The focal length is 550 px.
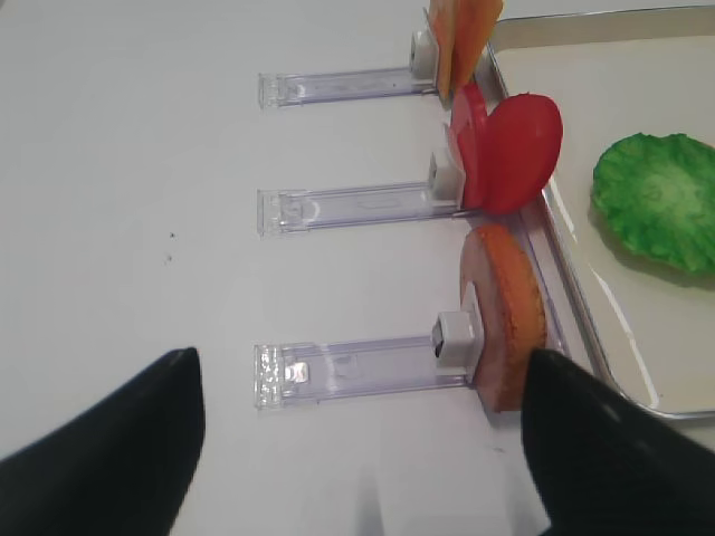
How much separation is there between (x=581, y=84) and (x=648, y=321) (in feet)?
0.73

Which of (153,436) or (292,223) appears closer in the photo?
(153,436)

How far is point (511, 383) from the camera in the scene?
0.25 m

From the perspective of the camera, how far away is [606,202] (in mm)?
373

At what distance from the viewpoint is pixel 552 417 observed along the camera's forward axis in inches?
4.38

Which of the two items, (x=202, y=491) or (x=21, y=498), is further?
(x=202, y=491)

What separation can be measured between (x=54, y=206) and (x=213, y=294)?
5.98 inches

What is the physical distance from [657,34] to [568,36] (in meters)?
0.08

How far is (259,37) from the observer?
524mm

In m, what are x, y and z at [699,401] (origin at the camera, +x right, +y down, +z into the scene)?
(0.192, 0.089, 0.311)

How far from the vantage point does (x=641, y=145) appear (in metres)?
0.40

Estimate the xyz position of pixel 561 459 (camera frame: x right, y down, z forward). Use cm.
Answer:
(4.0, 4.2, 10.8)

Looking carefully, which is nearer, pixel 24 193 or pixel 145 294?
pixel 145 294

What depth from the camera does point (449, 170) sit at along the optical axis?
362 mm

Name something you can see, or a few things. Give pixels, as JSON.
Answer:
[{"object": "clear plastic rack", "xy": [358, 372]}]

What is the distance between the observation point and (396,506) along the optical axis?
0.28 meters

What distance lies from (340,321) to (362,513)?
111mm

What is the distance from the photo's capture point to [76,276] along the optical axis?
0.37 metres
